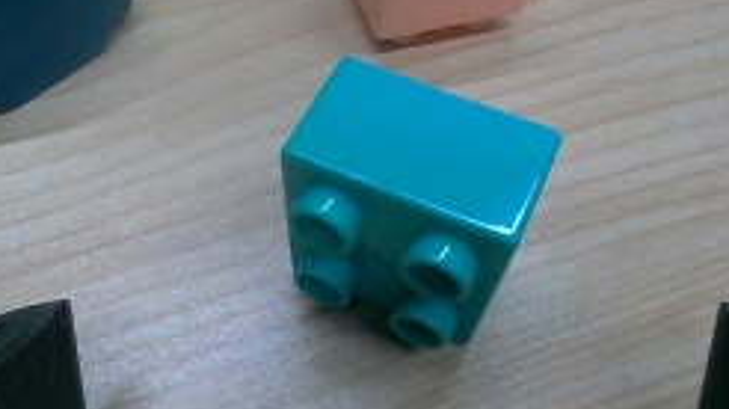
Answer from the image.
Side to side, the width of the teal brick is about 0.031 m.
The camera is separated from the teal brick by 0.079 m.
